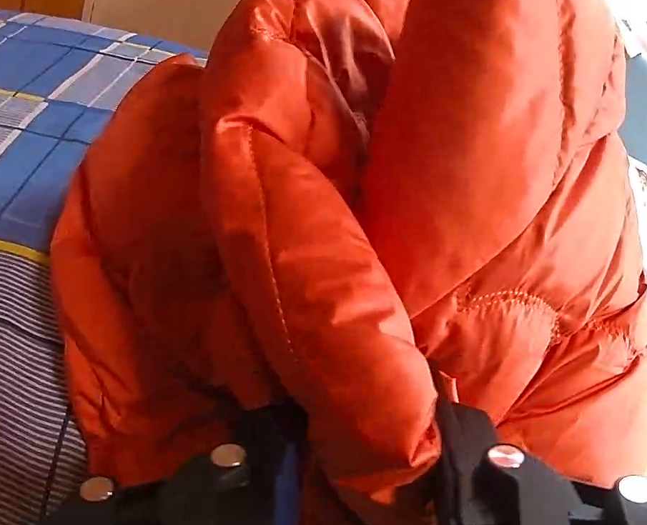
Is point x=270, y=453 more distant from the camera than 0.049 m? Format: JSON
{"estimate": true}
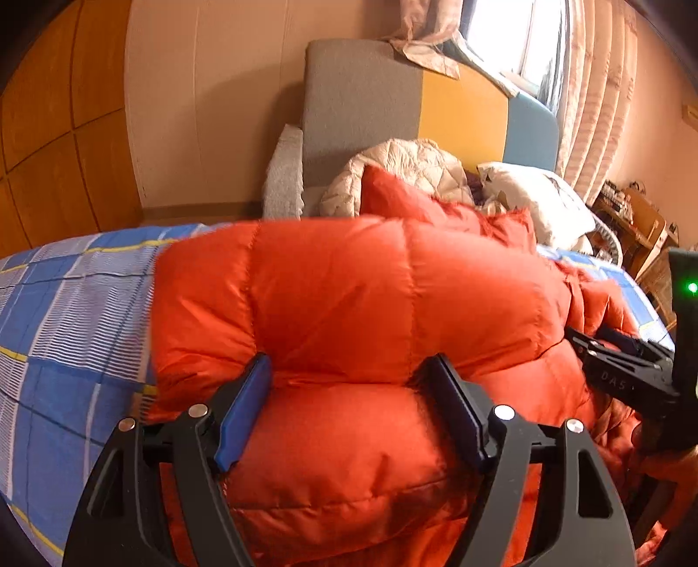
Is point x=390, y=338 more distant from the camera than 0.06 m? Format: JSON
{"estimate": true}
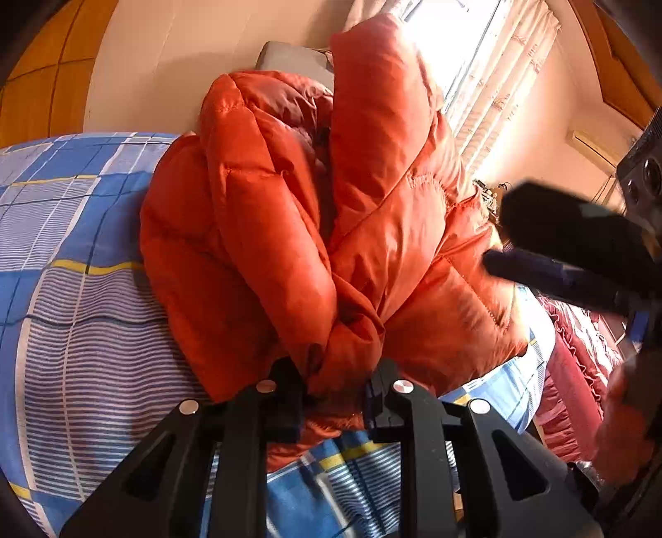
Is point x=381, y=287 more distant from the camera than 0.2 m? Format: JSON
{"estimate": false}
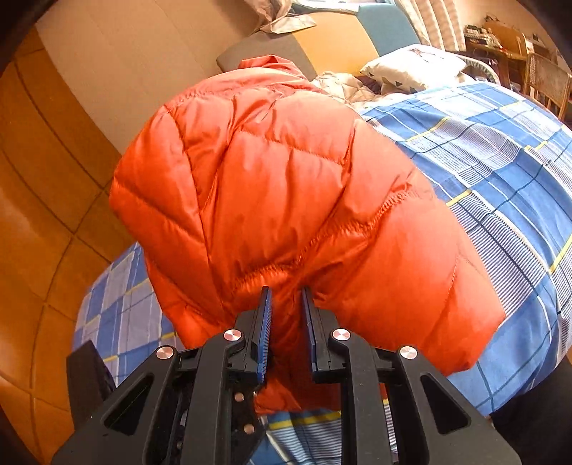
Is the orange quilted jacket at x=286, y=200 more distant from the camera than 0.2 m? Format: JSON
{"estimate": false}
